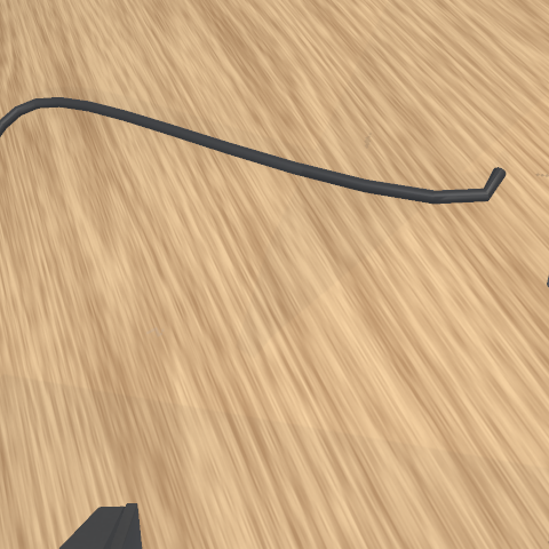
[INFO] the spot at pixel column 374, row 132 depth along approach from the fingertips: 8.3 centimeters.
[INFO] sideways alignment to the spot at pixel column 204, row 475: 2.8 centimeters to the left.
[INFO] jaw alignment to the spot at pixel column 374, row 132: 1.5 centimeters to the right, then 6.2 centimeters up.
